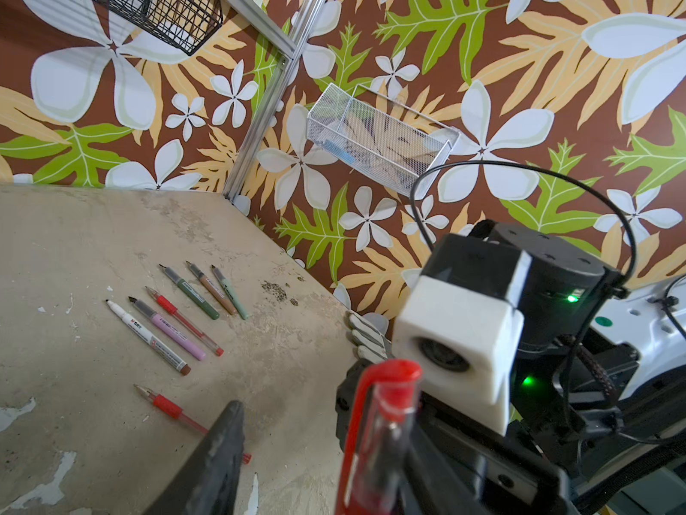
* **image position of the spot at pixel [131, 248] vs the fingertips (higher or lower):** higher
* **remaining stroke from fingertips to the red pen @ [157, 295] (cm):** 26.4
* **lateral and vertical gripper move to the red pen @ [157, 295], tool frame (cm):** left 21.3; down 13.6
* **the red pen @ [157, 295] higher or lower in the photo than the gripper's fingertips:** higher
